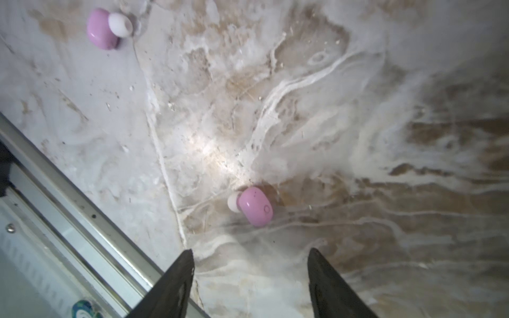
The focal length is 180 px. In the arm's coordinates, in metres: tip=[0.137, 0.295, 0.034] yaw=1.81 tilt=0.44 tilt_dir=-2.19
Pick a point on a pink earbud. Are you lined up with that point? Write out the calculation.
Pink earbud: at (250, 201)
Spot straight below the gripper: (261, 237)
Error right in the picture: about -0.004 m
Error up in the picture: about 0.028 m
Picture right, in the arm's axes = (cos(yaw), sin(yaw)) = (cos(1.81), sin(1.81)) = (-0.237, 0.972)
Picture up, in the arm's axes = (-sin(yaw), cos(yaw)) = (-0.972, -0.237)
Move = error right * picture right + error up * picture up = -0.004 * (-0.237, 0.972) + 0.028 * (-0.972, -0.237) = (-0.026, -0.011) m
New position = tip + move = (0.137, 0.295) + (-0.026, -0.011) = (0.111, 0.284) m
Distance to move = sqrt((-0.026)^2 + (-0.011)^2) = 0.028 m
Lined up (within 0.02 m)? 0.028 >= 0.02, so no
